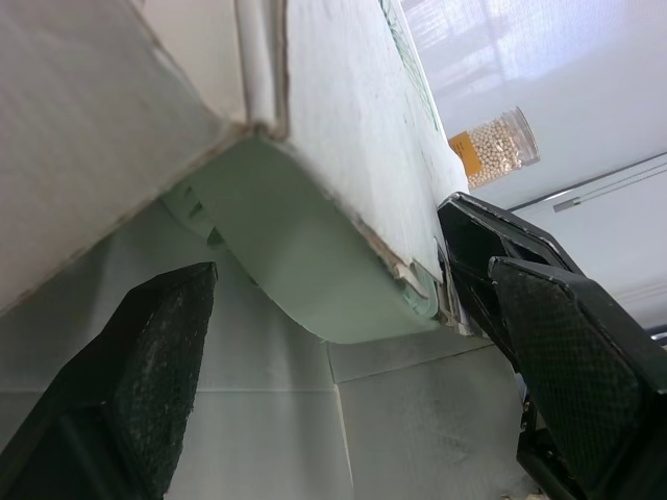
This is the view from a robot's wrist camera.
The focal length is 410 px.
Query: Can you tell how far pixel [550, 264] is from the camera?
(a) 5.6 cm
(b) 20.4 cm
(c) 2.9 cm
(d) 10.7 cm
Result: d
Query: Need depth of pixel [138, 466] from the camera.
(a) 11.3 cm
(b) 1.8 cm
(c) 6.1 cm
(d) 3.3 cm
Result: c
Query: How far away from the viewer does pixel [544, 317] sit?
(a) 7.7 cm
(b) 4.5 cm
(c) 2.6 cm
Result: a
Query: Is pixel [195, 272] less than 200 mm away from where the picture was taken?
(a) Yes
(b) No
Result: a
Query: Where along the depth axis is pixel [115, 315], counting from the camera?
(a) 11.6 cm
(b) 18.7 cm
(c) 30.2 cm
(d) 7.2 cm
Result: d
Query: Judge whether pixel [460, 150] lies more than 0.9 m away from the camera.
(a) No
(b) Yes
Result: a
